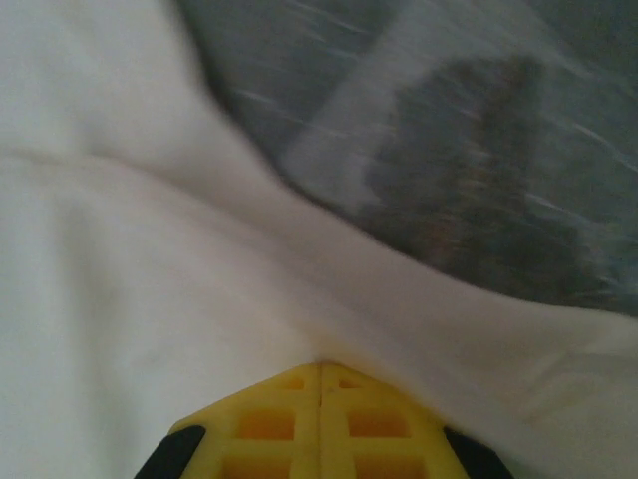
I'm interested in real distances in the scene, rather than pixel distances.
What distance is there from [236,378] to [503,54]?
100 millimetres

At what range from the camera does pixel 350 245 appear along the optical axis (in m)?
0.094

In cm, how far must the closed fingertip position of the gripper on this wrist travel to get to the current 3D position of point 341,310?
1.8

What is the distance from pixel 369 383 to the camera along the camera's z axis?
7.9cm

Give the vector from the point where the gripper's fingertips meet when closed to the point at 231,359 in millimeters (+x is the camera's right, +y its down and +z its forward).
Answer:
(-25, -2, 13)

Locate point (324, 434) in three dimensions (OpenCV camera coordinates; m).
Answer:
(0.000, 0.032, 0.062)

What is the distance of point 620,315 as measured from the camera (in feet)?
0.262

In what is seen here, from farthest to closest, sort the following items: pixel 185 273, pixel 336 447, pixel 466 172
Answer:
pixel 185 273 > pixel 466 172 > pixel 336 447

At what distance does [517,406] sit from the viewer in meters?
0.088

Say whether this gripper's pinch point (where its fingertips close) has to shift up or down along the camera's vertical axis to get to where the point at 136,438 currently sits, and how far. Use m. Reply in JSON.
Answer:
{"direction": "down", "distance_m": 0.030}

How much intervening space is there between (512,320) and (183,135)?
0.091m

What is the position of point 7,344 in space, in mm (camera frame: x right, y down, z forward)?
(-106, 37, 130)

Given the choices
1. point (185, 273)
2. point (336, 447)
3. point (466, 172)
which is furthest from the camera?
point (185, 273)

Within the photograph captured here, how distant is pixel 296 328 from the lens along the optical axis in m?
0.095

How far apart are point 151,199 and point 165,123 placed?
0.020 m

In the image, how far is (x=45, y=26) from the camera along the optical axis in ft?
0.344

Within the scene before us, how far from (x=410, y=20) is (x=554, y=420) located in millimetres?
92

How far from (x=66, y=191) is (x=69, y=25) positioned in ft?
0.144

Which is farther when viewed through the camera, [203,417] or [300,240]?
[300,240]

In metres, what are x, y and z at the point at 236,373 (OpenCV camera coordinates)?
(-0.024, 0.038, 0.106)

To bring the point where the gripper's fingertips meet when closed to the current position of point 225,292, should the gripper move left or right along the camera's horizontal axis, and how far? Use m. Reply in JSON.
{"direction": "left", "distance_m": 0.026}

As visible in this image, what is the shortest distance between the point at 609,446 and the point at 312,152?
9.3 cm

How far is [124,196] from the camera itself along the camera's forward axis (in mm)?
102

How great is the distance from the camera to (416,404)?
7.1cm

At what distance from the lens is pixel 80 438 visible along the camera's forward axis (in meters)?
0.131

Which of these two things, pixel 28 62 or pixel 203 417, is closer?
pixel 203 417

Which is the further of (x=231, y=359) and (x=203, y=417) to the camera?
(x=231, y=359)
